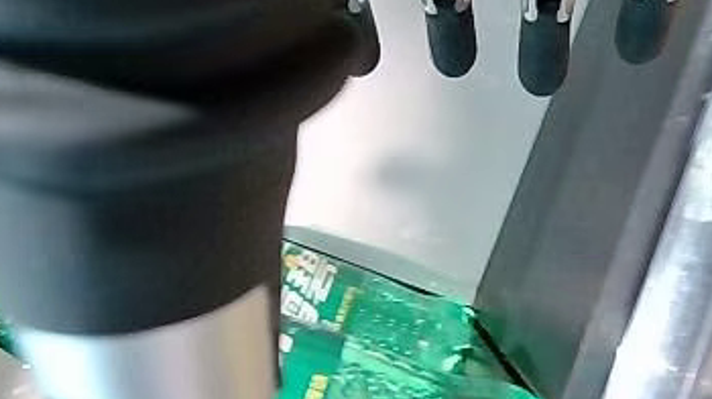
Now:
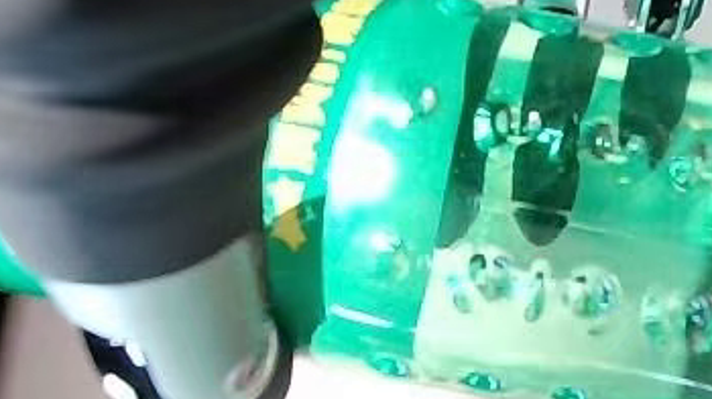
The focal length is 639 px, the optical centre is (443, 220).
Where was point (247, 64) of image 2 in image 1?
on the gripper
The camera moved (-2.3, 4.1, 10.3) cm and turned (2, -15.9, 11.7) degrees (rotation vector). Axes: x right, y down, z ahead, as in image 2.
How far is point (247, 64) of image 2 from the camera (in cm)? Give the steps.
In image 1: it moves with the camera, so can't triangulate
Depth ~ 6.1 cm
